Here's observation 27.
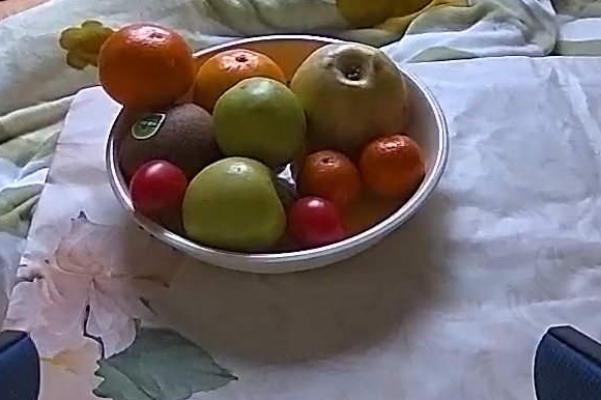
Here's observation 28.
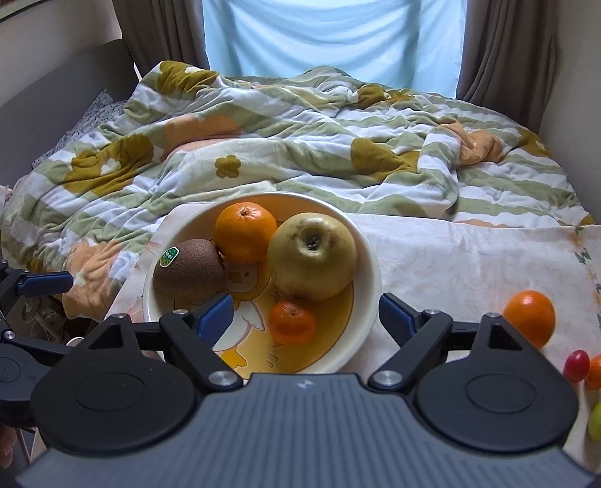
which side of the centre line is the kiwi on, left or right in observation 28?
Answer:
Left.
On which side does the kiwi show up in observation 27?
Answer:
Left.
